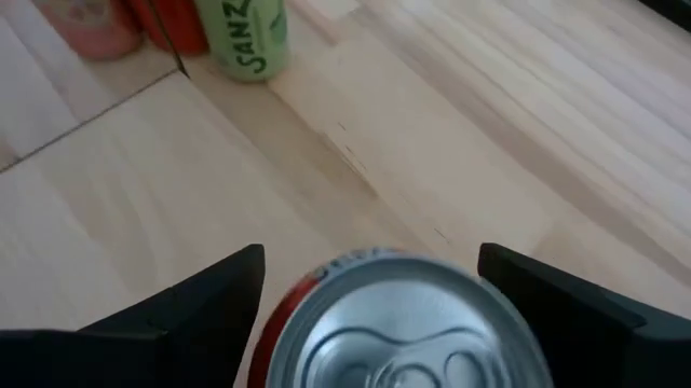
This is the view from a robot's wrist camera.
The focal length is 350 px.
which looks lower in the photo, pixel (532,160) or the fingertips the fingertips
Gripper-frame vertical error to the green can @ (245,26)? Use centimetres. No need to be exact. up 8
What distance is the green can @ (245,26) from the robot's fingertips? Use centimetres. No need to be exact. 21
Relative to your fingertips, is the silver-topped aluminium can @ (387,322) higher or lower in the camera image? lower
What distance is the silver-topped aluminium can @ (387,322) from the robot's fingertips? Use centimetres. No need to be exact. 4
